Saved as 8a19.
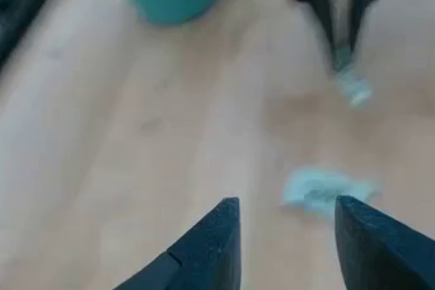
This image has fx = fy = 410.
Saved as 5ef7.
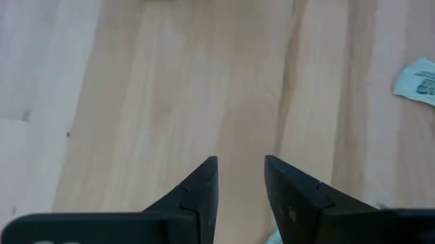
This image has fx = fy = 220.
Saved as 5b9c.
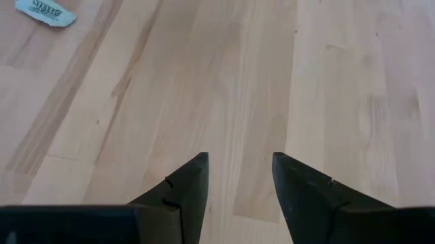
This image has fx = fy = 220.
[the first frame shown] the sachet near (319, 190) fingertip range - 0.196 meters
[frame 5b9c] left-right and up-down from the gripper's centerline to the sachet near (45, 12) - 0.211 meters to the left / 0.087 meters up
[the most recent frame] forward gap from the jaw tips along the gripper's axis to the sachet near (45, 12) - 0.184 meters
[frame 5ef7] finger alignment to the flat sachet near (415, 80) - 0.142 meters to the right / 0.030 meters up
